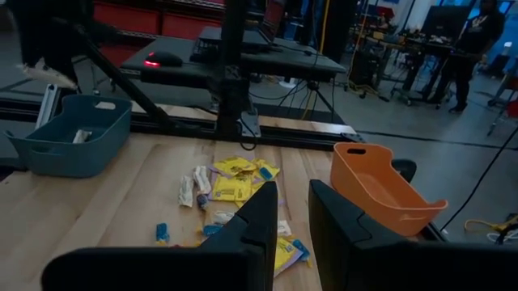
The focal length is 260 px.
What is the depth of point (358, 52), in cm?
454.9
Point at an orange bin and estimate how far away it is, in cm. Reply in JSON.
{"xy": [380, 179], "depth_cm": 57.9}
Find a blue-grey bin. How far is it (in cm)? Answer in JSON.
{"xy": [53, 157], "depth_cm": 41.8}
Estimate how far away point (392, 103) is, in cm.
423.5
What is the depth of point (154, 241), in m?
0.372
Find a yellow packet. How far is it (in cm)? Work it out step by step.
Pixel: (232, 165)
Edge pixels: (218, 170), (249, 161)
Apparent size = √((249 − 218)² + (170 − 161)²) = 32 px
Actual size ≈ 7.1 cm
Distance from the camera = focal length × actual size ÷ apparent size = 260 × 7.1 ÷ 32 = 57.7 cm
